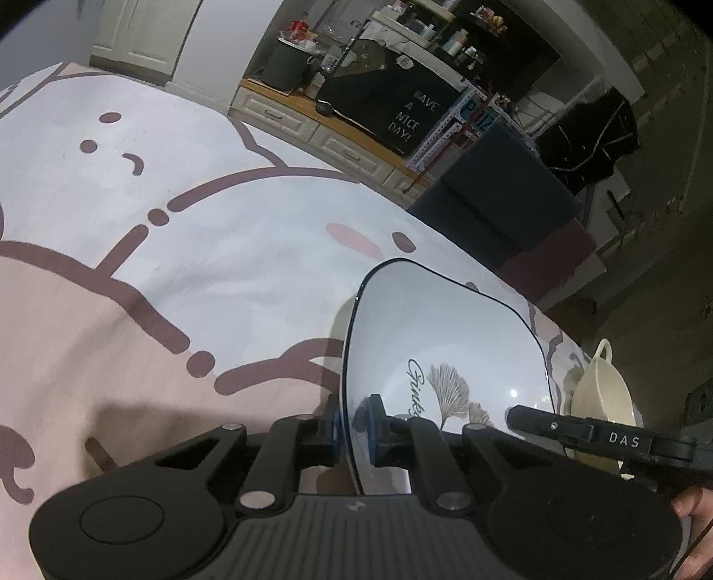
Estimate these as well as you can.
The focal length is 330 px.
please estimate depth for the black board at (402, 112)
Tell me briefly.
The black board at (402, 112) sits 144.5 cm from the camera.
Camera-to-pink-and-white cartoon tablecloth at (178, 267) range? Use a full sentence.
The pink-and-white cartoon tablecloth at (178, 267) has a depth from the camera of 15.8 cm.
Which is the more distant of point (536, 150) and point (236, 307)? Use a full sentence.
Ranking point (536, 150) and point (236, 307) by depth, the farther comes out as point (536, 150).
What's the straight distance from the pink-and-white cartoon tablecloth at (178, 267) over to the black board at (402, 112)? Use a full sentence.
The Euclidean distance from the pink-and-white cartoon tablecloth at (178, 267) to the black board at (402, 112) measures 170.0 cm.
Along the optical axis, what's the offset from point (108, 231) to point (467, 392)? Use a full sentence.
The depth of point (467, 392) exceeds that of point (108, 231) by 6.2 cm.
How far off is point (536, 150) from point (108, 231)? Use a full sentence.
Measured point to point, point (108, 231) and point (536, 150) are 182.4 cm apart.
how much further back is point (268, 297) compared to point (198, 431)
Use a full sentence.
The camera's distance to point (268, 297) is greater than its distance to point (198, 431) by 5.4 cm.
